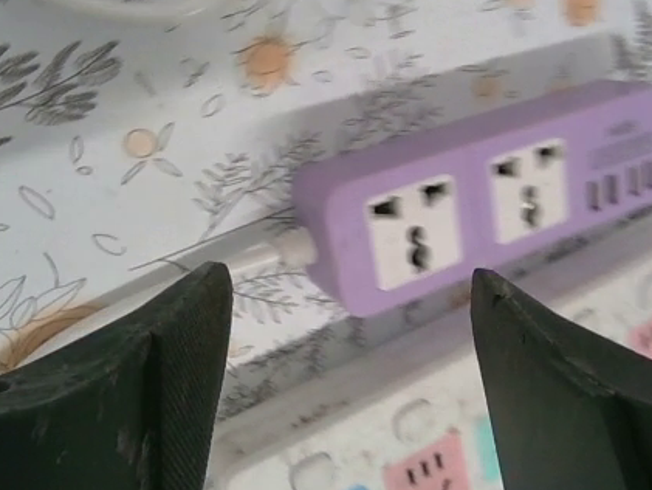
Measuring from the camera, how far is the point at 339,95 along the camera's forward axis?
0.213 m

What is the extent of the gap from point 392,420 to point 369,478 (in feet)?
0.078

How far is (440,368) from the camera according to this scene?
228mm

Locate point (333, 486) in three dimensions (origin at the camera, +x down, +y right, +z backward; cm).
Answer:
(8.6, 0.3, -22.3)

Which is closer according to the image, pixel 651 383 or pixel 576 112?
pixel 651 383

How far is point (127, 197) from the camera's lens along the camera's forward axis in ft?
0.639

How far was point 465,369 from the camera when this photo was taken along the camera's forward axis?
0.233m

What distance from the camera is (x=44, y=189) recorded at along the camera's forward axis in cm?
18.4

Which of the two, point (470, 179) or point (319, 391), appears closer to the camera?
point (470, 179)

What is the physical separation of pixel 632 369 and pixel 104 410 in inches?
2.73

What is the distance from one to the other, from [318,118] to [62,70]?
8.3cm

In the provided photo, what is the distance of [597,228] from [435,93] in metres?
0.113

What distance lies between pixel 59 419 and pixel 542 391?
0.067m

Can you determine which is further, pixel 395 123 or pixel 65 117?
pixel 395 123

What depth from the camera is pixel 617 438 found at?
0.067 meters

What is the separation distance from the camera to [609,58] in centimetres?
25.7

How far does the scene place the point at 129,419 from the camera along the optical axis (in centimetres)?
8.4

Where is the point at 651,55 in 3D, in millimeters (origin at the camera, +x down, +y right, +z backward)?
(-87, 149, -266)

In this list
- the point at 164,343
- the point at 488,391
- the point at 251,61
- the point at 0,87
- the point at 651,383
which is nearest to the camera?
the point at 651,383

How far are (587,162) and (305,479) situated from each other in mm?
156

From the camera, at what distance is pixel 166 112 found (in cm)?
19.1

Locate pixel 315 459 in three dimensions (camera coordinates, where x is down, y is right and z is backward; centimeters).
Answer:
(7.4, -0.4, -21.6)

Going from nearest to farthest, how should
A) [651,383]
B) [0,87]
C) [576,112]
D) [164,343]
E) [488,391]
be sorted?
1. [651,383]
2. [164,343]
3. [488,391]
4. [0,87]
5. [576,112]
